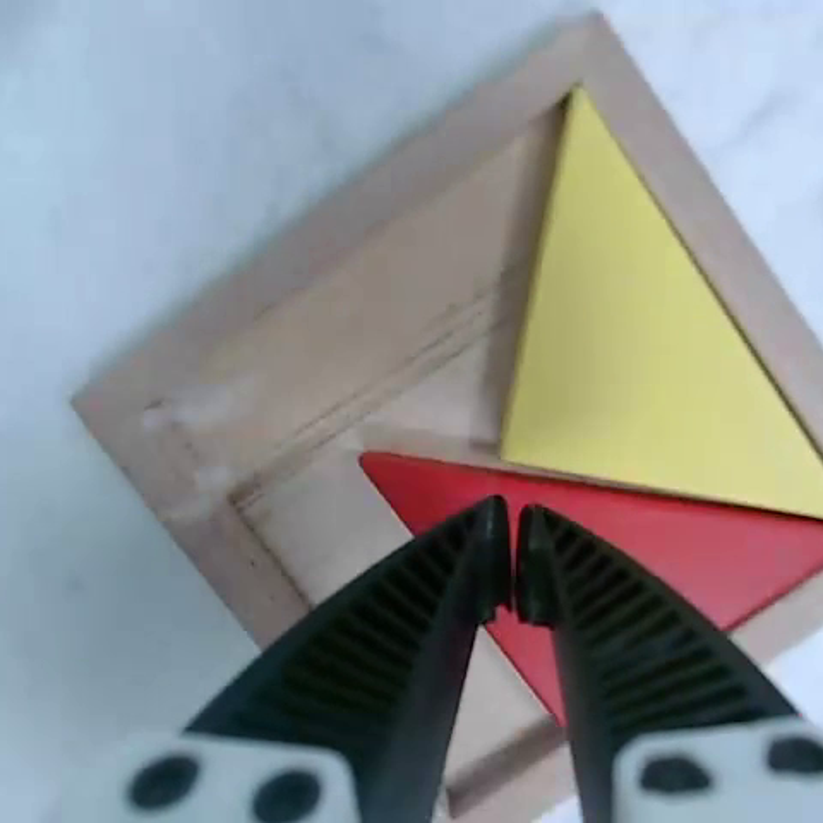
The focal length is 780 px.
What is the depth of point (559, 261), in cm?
16.1
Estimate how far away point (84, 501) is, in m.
0.172
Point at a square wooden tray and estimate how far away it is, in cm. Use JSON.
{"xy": [775, 343], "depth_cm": 16.7}
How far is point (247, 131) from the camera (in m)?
0.163
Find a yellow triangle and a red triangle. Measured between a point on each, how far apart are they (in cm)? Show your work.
Yellow triangle: pixel (640, 360), depth ≈ 16.3 cm
Red triangle: pixel (700, 547), depth ≈ 16.8 cm
Offset in the image plane ≈ 4.2 cm
Depth offset = 16.8 - 16.3 = 0.5 cm
Distance = sqrt(offset in the image plane^2 + depth offset^2) = sqrt(4.2^2 + 0.5^2) = 4.2 cm
